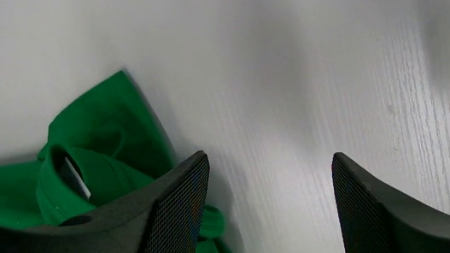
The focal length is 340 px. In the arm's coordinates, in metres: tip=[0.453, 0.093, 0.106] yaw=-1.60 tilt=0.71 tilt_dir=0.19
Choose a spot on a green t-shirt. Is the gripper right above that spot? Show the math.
Green t-shirt: pixel (107, 132)
Where the gripper would land: (292, 121)
Gap right in the picture ≈ -0.133 m
Gap up in the picture ≈ -0.011 m
Picture right, in the arm's axes = (cos(yaw), sin(yaw)) = (cos(-1.60), sin(-1.60)) = (-0.029, -1.000)
Picture up, in the arm's axes = (-sin(yaw), cos(yaw)) = (1.000, -0.029)
Move = gap right * picture right + gap up * picture up = -0.133 * (-0.029, -1.000) + (-0.011) * (1.000, -0.029) = (-0.007, 0.133) m
Goal = tip + move = (0.453, 0.093) + (-0.007, 0.133) = (0.446, 0.226) m
Distance to move = sqrt((-0.007)^2 + 0.133^2) = 0.133 m
Lined up (within 0.02 m)? 0.133 >= 0.02, so no
